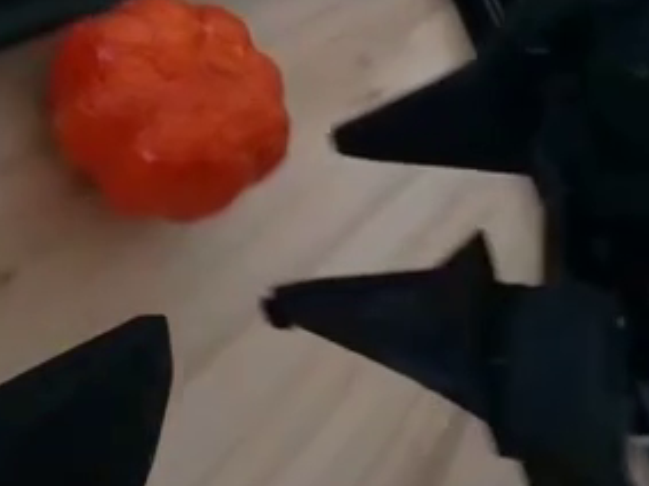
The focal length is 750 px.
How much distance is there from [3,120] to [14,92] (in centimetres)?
1.0

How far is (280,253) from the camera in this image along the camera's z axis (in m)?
0.319

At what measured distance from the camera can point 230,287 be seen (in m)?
0.297

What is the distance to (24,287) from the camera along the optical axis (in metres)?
0.238

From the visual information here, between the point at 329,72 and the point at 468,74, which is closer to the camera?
the point at 468,74

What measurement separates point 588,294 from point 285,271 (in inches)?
7.13

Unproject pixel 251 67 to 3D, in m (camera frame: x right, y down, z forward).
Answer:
(-0.024, -0.058, 0.244)

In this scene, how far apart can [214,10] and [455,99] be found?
8.5 cm

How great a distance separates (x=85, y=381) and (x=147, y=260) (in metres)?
0.191

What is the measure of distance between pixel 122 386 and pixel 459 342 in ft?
0.345

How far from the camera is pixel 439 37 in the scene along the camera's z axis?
44.7 centimetres

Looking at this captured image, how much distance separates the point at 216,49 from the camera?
23.7cm

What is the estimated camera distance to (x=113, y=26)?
0.735 ft

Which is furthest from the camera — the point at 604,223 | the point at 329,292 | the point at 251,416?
the point at 251,416

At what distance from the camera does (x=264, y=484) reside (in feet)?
0.959

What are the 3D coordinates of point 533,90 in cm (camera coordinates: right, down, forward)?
(6.8, -4.9, 23.6)

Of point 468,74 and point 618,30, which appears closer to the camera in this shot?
point 618,30

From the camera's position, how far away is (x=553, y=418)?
0.451 feet

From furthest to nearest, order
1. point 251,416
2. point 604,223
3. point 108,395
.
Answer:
1. point 251,416
2. point 604,223
3. point 108,395

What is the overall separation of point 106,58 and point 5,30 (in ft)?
0.121

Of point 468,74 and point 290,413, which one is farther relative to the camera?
point 290,413

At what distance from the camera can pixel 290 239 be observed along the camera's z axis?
0.325 meters

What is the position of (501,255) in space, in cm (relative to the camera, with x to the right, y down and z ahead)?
(11.0, 0.8, 45.6)
